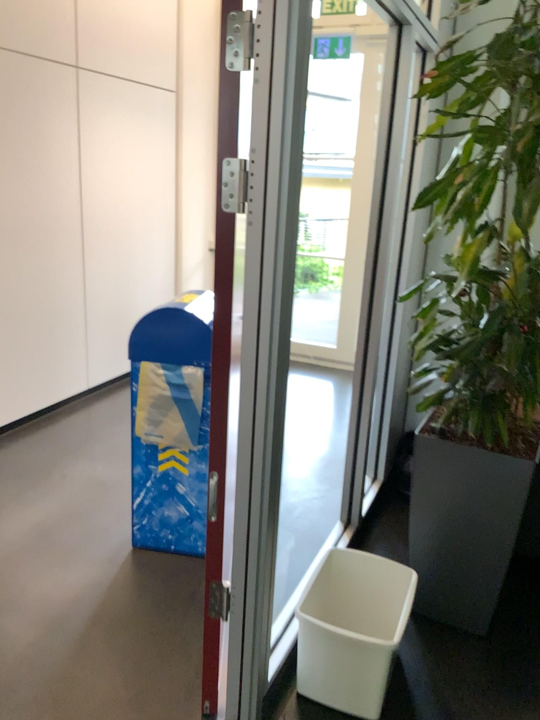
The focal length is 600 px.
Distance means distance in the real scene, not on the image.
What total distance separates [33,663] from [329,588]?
3.34 ft

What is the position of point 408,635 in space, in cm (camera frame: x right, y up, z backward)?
(51, -104, -221)

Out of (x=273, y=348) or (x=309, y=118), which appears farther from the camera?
(x=309, y=118)

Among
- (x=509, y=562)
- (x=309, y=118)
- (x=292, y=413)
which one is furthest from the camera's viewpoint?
(x=309, y=118)

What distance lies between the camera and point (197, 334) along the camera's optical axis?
2.33 meters

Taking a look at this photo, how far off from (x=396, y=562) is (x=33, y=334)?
255 cm

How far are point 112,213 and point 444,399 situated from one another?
9.58 feet

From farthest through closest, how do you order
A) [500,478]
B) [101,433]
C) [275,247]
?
1. [101,433]
2. [500,478]
3. [275,247]

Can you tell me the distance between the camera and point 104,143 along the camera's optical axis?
13.1 feet

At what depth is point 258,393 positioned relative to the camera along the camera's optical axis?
1.50 metres

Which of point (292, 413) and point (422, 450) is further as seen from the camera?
point (292, 413)

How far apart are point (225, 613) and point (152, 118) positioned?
373cm

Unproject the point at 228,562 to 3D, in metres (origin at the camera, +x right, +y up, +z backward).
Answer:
(-0.11, -0.58, -1.66)

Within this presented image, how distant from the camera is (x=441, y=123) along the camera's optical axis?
80.4 inches

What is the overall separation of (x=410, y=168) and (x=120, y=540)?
82.5 inches

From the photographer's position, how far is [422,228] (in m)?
2.74

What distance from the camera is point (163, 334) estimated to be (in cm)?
233

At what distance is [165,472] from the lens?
247cm

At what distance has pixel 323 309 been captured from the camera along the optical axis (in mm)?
2559

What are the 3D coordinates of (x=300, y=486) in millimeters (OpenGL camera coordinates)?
(161, -677, -3041)

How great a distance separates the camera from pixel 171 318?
2369 millimetres

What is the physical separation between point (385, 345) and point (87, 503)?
161 cm

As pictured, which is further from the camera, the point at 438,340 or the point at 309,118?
the point at 309,118
